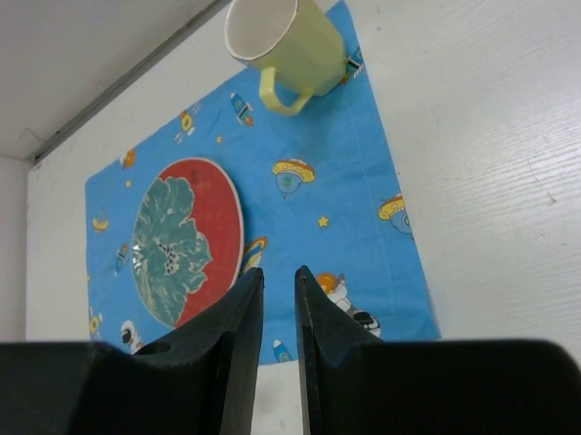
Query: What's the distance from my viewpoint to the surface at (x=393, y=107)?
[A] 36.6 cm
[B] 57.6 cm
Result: A
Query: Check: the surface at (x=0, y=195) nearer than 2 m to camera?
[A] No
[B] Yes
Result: B
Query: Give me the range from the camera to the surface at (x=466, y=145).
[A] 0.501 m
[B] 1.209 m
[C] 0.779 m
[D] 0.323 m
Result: D
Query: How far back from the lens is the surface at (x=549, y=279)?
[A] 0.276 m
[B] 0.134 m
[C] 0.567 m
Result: A
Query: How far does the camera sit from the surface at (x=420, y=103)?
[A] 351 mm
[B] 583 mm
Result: A
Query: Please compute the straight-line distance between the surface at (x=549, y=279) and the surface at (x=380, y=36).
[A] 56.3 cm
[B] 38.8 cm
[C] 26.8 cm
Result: C
